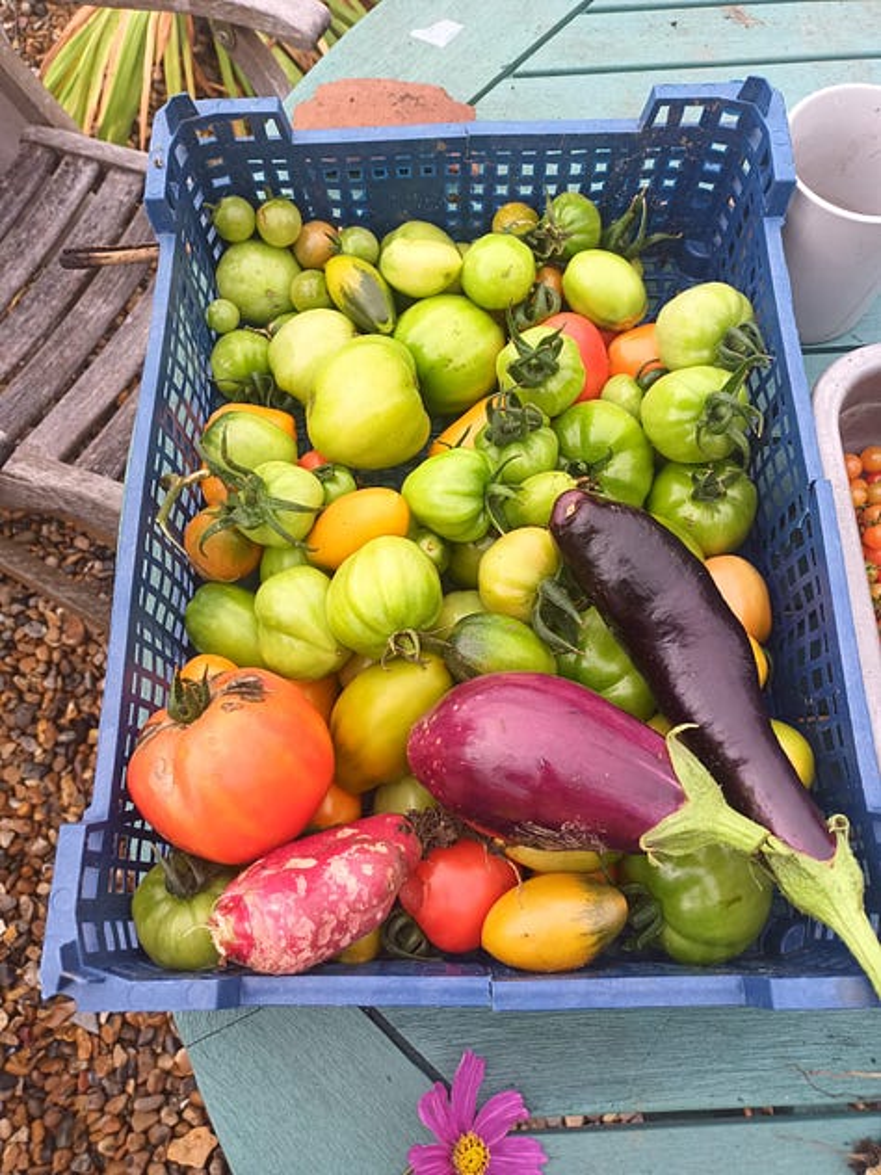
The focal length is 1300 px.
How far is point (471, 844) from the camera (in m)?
0.617
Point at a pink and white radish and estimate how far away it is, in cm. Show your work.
Pixel: (315, 895)
Edges: (218, 950), (417, 837)
Size in pixels = √((417 − 218)² + (950 − 837)²) = 229 px
True size ≈ 9.8 cm
Depth = focal length × true size / size in pixels = 1300 × 9.8 / 229 = 55.6 cm
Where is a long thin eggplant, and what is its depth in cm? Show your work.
Pixel: (688, 657)
Edges: (577, 489), (822, 858)
Size in pixels = √((822 − 577)² + (858 − 489)²) = 443 px
True size ≈ 20.5 cm
Depth = focal length × true size / size in pixels = 1300 × 20.5 / 443 = 60.2 cm
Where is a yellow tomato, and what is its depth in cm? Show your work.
Pixel: (554, 923)
Edges: (482, 939), (627, 908)
Size in pixels = √((627 − 482)² + (939 − 908)²) = 148 px
True size ≈ 6.6 cm
Depth = focal length × true size / size in pixels = 1300 × 6.6 / 148 = 58.0 cm
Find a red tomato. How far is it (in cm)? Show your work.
Pixel: (231, 766)
Edges: (140, 811), (324, 720)
Size in pixels = √((324 − 140)² + (811 − 720)²) = 205 px
True size ≈ 9.2 cm
Depth = focal length × true size / size in pixels = 1300 × 9.2 / 205 = 58.3 cm
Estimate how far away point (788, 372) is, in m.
0.680
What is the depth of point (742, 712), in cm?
59.0
